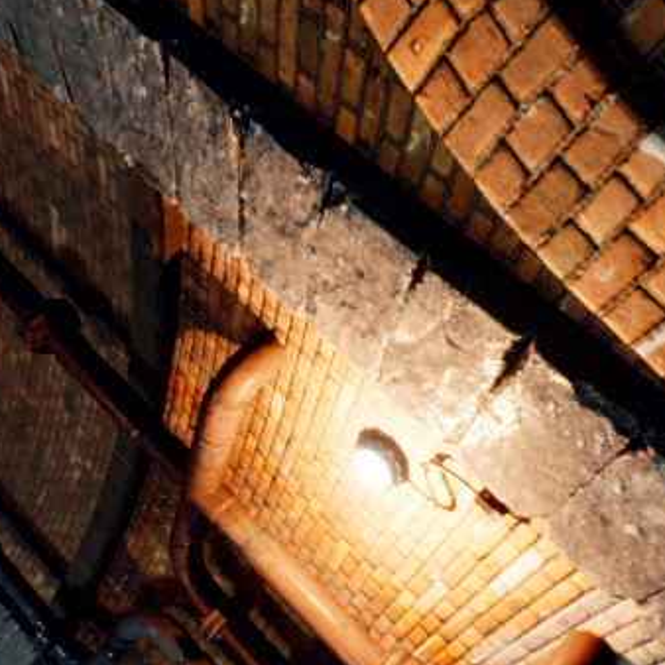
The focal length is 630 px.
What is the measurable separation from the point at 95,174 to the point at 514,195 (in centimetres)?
279

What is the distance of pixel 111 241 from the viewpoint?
3.91 meters

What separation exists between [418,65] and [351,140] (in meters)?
0.58

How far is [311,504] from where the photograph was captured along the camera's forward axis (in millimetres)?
3501

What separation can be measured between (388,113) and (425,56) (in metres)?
0.41

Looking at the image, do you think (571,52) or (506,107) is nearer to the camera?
(571,52)

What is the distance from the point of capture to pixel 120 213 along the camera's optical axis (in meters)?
3.68

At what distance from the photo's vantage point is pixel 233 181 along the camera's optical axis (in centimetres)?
241

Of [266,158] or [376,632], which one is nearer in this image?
[266,158]

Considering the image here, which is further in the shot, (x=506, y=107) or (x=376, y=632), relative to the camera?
(x=376, y=632)

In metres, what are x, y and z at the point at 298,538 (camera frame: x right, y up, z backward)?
(-0.21, -1.28, -3.72)

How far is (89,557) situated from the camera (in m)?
5.11

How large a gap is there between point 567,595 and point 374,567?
46.5 inches

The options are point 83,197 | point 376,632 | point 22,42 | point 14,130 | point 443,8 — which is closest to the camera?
point 443,8

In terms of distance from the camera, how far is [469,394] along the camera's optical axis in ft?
6.58

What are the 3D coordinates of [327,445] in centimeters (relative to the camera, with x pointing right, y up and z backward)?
(-2, -60, -320)

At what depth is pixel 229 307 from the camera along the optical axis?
10.9ft

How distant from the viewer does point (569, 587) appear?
7.84 feet

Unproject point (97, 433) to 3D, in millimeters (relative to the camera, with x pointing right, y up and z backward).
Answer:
(-1834, -819, -4904)

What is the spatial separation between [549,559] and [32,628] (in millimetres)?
5170

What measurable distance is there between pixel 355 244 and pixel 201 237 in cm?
135

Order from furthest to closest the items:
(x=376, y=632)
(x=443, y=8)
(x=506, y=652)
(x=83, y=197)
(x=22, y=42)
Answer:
(x=83, y=197) > (x=376, y=632) > (x=22, y=42) > (x=506, y=652) > (x=443, y=8)

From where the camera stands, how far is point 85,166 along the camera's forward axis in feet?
12.3
